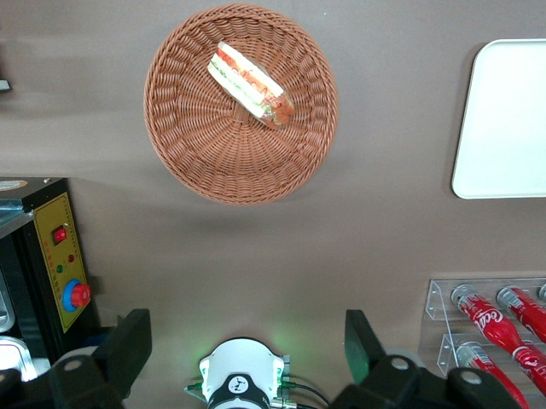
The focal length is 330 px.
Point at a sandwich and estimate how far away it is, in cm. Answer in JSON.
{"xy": [252, 86], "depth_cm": 43.3}
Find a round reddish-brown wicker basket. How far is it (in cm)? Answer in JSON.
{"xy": [196, 145], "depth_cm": 55.6}
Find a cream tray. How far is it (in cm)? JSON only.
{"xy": [512, 119], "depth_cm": 56.7}
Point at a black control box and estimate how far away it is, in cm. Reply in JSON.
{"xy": [60, 256], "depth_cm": 55.6}
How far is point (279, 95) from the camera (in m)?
0.420
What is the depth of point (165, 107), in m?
0.518
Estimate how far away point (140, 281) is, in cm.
66.3
